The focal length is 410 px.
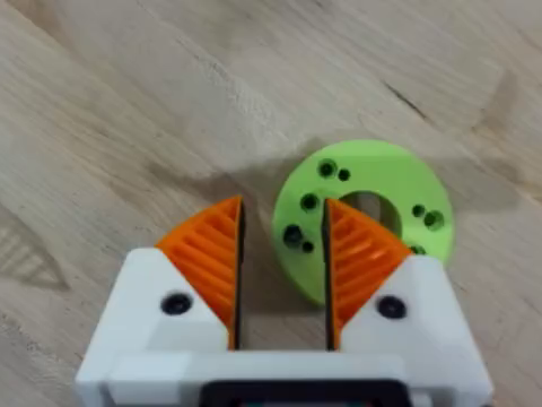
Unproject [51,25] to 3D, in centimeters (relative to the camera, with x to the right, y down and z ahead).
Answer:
(-12.3, -10.0, 23.1)

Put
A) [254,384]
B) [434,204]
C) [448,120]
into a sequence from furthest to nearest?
1. [448,120]
2. [434,204]
3. [254,384]

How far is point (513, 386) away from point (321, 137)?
170 mm

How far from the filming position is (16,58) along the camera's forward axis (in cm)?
23.1

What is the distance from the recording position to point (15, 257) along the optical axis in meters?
0.230

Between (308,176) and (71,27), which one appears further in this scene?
(71,27)

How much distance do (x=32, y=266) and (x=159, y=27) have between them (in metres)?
0.150

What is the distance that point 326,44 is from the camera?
0.745ft

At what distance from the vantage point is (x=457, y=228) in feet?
0.734

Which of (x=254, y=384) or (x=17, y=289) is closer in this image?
(x=254, y=384)

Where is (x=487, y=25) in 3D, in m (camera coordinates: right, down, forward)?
(0.120, -0.099, 0.225)

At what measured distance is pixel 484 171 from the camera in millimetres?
224

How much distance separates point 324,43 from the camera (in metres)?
0.227

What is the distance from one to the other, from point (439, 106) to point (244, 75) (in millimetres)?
109

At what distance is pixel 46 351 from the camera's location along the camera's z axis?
0.229m

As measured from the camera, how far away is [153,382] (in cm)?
10.7

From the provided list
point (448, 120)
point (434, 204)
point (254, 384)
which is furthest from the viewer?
point (448, 120)

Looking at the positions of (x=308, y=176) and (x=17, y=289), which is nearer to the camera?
(x=308, y=176)

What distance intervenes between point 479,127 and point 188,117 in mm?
160

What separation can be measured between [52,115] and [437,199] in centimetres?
21.1

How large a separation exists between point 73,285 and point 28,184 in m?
0.061

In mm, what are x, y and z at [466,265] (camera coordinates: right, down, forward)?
(106, 33, 223)

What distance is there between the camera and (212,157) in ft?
0.746
